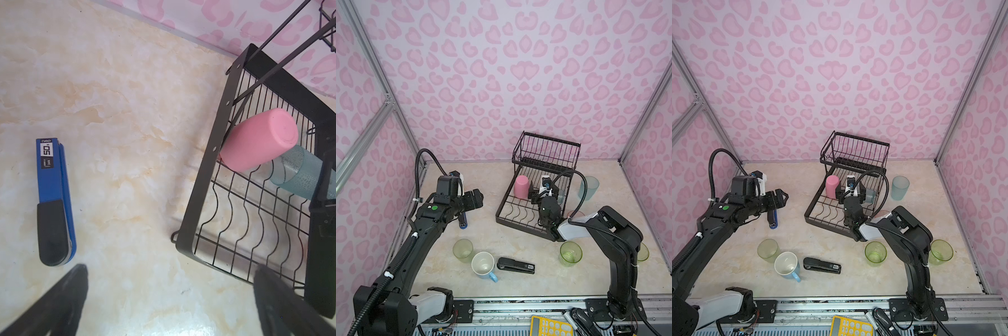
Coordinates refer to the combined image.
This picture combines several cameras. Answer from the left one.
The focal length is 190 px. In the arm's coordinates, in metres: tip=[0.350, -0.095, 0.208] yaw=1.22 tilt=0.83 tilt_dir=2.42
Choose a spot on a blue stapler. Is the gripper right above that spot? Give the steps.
Blue stapler: at (54, 200)
Spot straight below the gripper: (114, 246)
Gap right in the picture ≈ -0.077 m
Gap up in the picture ≈ 0.052 m
Picture right, in the arm's axes = (cos(yaw), sin(yaw)) = (cos(1.22), sin(1.22)) = (0.344, 0.939)
Picture up, in the arm's axes = (-sin(yaw), cos(yaw)) = (-0.939, 0.344)
Move = gap right × picture right + gap up × picture up = -0.077 × (0.344, 0.939) + 0.052 × (-0.939, 0.344) = (-0.075, -0.054) m
Goal = tip + move = (0.350, -0.095) + (-0.075, -0.054) = (0.275, -0.149) m
Length of the move = √((-0.075)² + (-0.054)²) = 0.092 m
Lined up (within 0.02 m)? 0.092 ≥ 0.02, so no
